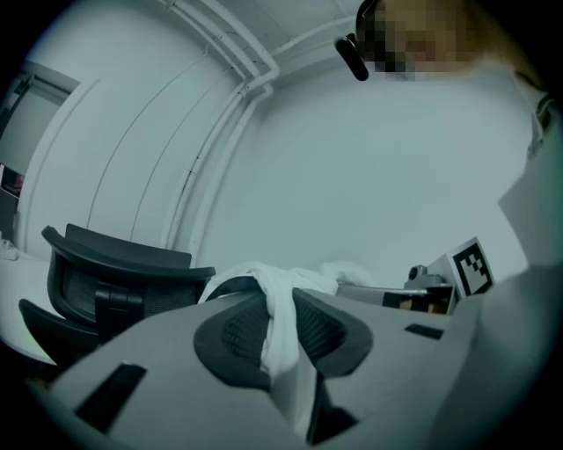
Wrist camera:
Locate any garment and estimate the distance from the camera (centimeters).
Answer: (280, 316), 8.9 cm
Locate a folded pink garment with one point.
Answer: folded pink garment not found
